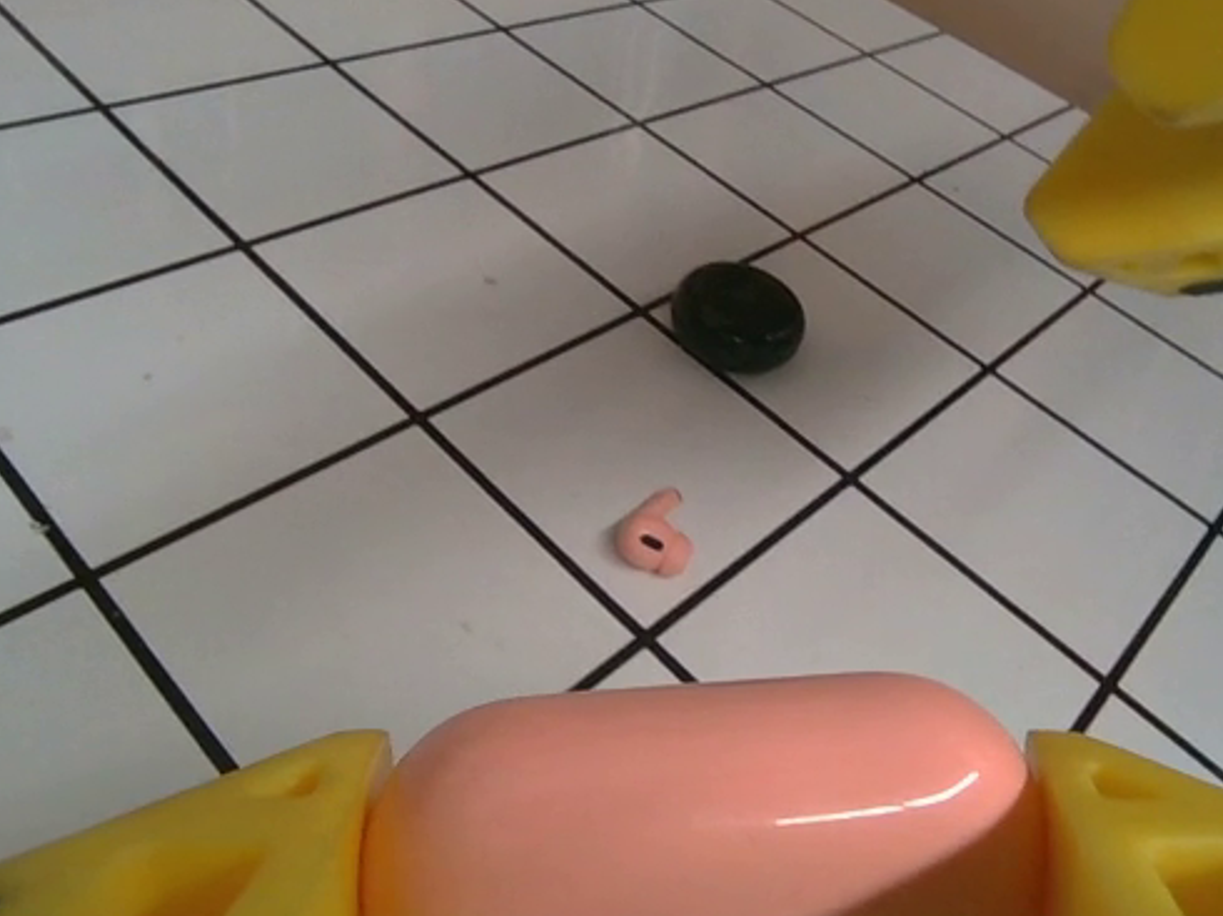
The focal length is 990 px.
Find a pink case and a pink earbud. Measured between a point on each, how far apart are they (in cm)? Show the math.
Pink case: pixel (787, 852), depth ≈ 7.6 cm
Pink earbud: pixel (655, 547), depth ≈ 28.0 cm
Gap across the image ≈ 1.4 cm
Depth gap = 28.0 - 7.6 = 20.4 cm
Distance = √(gap across the image² + depth gap²) = √(1.4² + 20.4²) = 20.4 cm
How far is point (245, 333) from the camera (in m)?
0.313
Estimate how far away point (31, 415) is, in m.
0.271
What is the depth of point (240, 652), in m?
0.238
